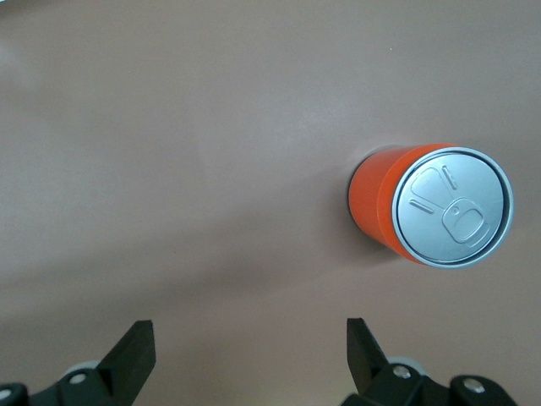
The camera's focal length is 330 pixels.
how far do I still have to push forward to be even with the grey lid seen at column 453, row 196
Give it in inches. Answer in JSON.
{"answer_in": 10.8}
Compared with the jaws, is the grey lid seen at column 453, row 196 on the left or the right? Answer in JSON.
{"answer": "right"}
